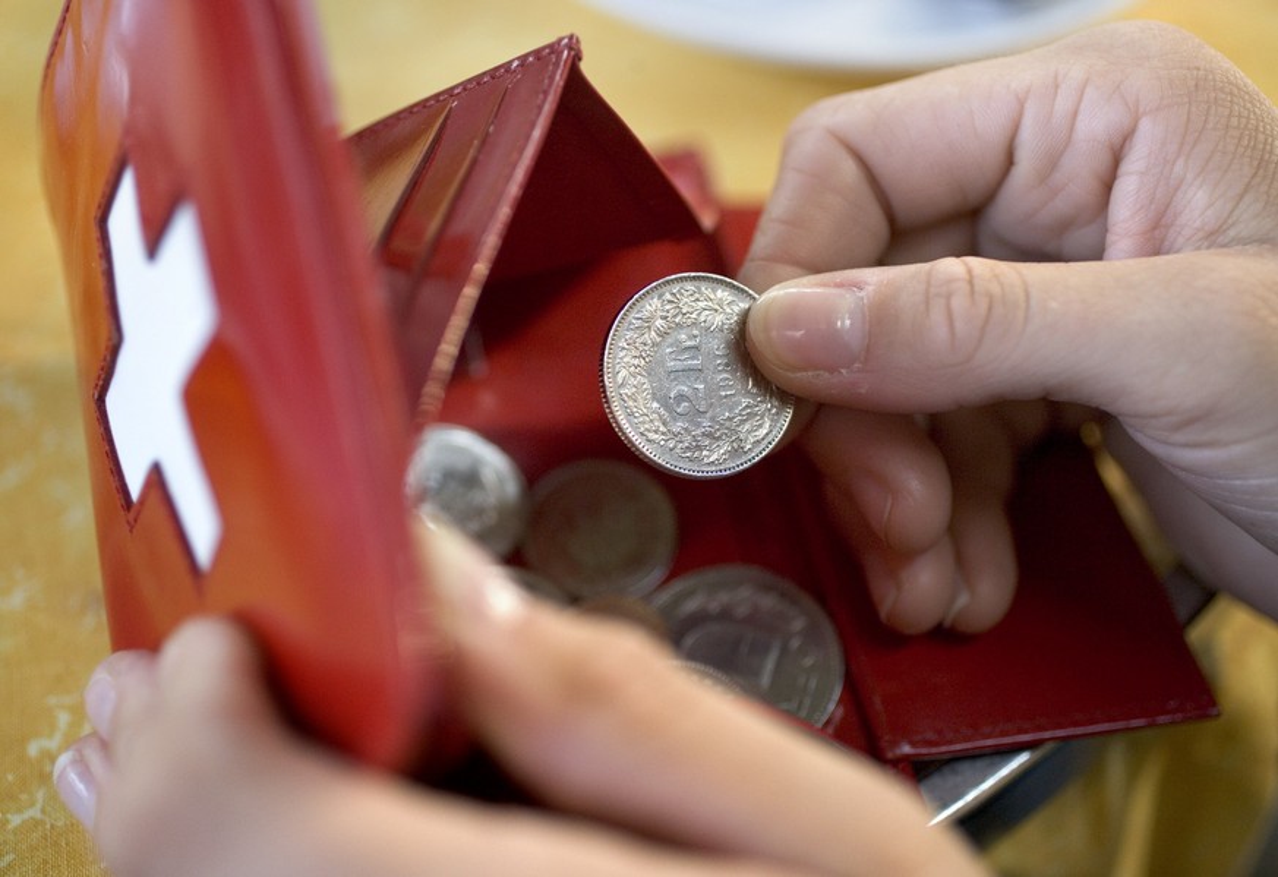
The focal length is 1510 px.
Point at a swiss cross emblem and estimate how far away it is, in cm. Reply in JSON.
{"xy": [161, 360], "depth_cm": 16.7}
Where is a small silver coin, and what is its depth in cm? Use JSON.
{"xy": [691, 379], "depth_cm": 20.5}
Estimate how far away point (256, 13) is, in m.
0.152
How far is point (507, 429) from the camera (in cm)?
24.5
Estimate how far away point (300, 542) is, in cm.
14.4
